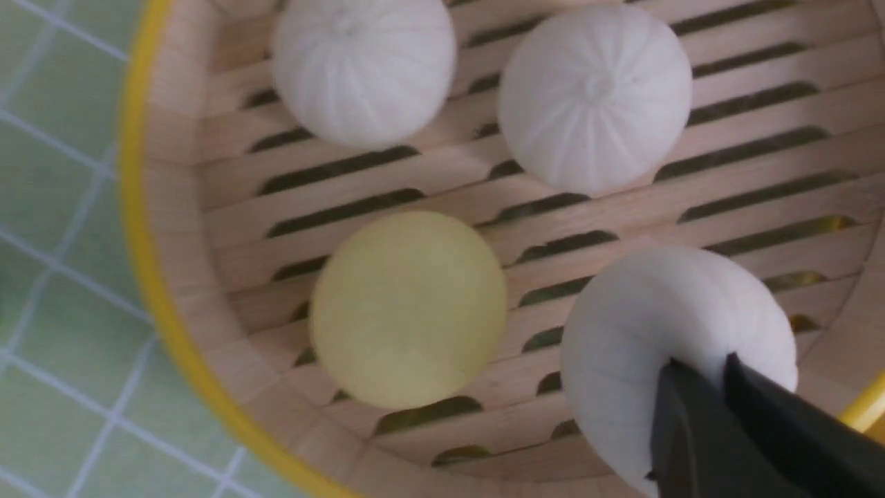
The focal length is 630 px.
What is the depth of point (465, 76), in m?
0.20
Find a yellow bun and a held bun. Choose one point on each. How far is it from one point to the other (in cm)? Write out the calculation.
Yellow bun: pixel (408, 307), depth: about 16.8 cm
Held bun: pixel (657, 325), depth: about 11.3 cm
Gap in the image plane: about 4.9 cm
Depth gap = 16.8 - 11.3 = 5.5 cm
Total distance = sqrt(gap in the image plane^2 + depth gap^2) = sqrt(4.9^2 + 5.5^2) = 7.4 cm
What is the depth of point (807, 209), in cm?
18.6
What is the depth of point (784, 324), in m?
0.12
